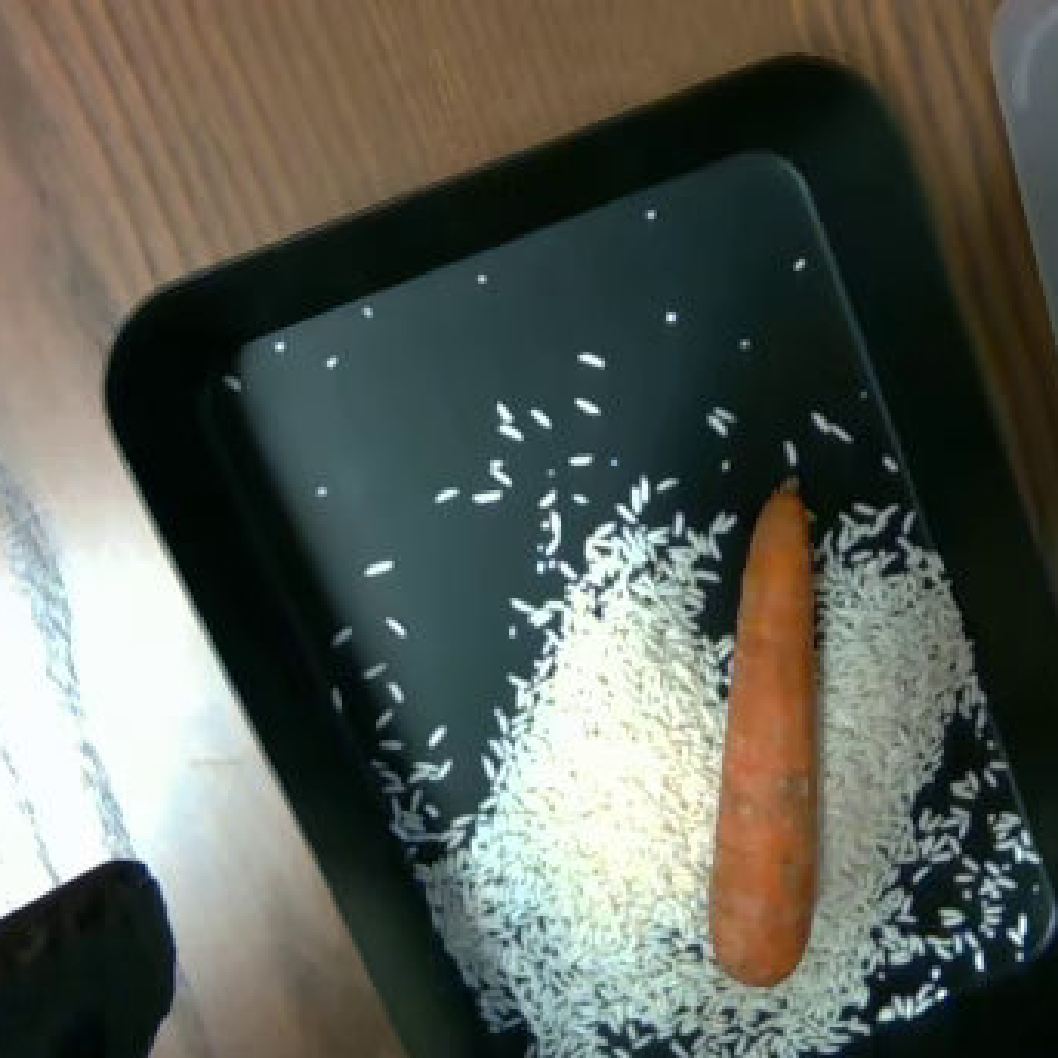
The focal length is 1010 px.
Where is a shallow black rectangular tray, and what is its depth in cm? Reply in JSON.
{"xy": [741, 297], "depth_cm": 26.5}
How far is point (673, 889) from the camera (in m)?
0.28
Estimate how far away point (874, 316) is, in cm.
26.3
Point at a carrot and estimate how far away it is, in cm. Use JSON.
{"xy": [769, 800], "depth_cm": 25.6}
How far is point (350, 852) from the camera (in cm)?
25.2
